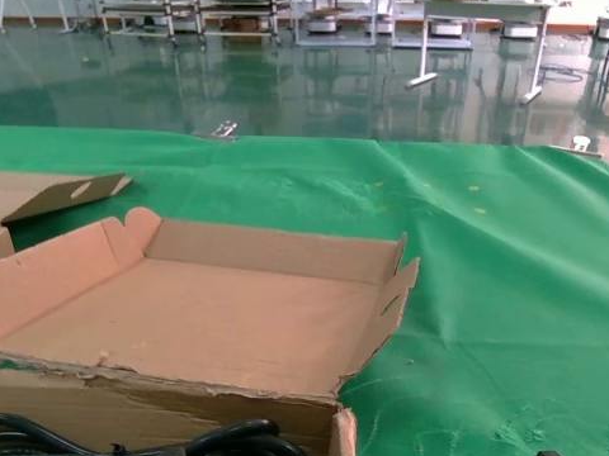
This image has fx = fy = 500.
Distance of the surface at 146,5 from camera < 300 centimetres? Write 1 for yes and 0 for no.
0
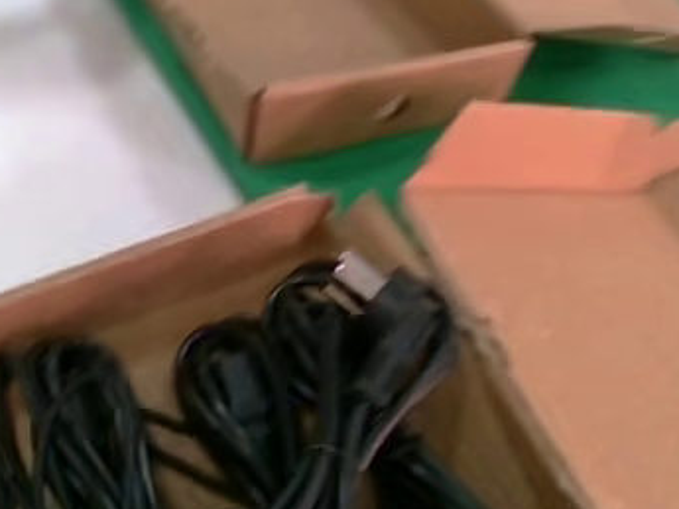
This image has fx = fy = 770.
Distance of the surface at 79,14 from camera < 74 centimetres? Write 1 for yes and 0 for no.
1
